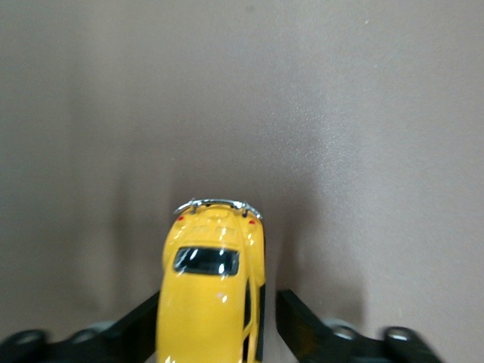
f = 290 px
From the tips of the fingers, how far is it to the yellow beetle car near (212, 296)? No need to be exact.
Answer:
6 cm
